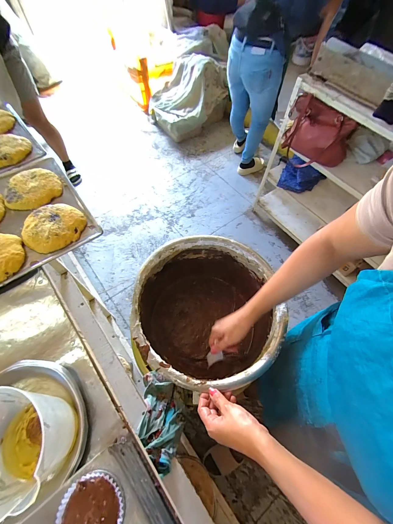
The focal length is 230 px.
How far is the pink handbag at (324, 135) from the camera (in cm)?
100.3
